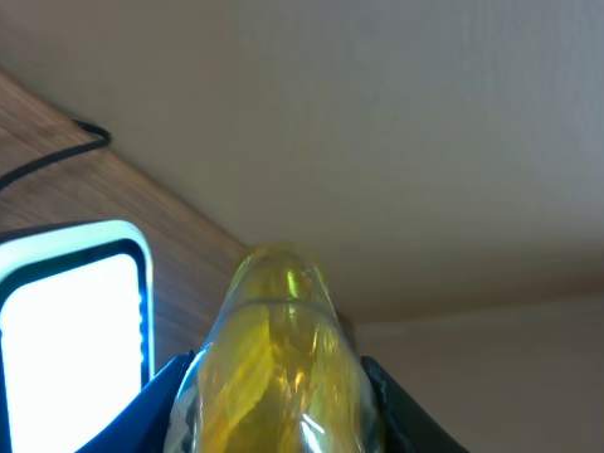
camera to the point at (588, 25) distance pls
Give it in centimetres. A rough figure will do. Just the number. 23
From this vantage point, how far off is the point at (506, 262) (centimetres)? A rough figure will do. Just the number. 54
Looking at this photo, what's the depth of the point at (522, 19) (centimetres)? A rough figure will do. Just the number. 22
